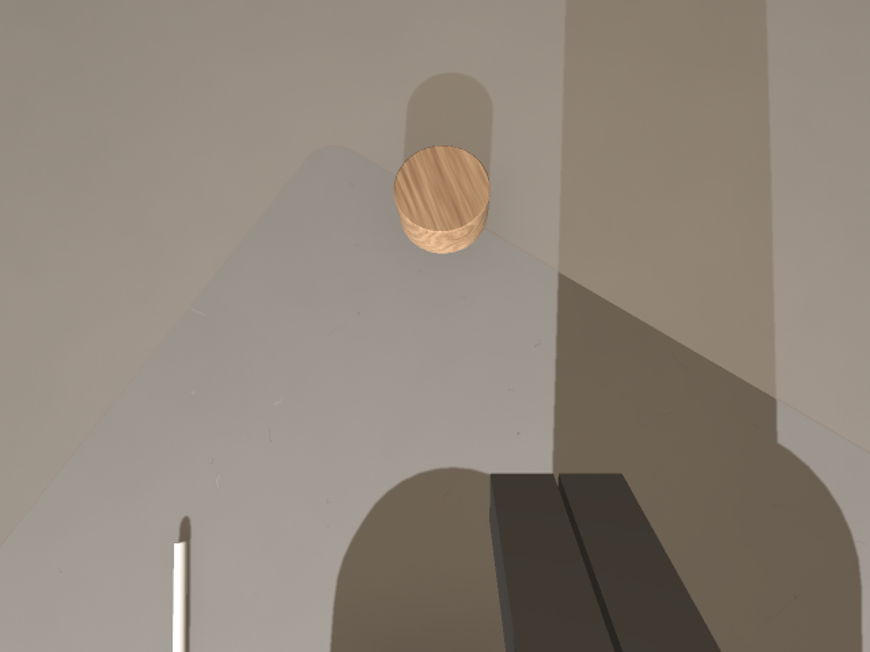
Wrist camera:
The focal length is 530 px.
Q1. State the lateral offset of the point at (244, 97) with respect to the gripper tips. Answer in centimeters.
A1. That's 11.8 centimeters to the left.

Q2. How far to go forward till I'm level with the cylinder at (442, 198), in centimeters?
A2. About 13.3 centimeters along the axis.

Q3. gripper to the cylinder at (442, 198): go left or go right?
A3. Going by the photo, left.

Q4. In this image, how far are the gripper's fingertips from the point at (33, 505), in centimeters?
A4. Around 22.1 centimeters, I'd say.

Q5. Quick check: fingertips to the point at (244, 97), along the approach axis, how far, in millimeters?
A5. Around 192 millimeters to go.

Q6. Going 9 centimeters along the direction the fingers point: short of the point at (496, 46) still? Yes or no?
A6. yes

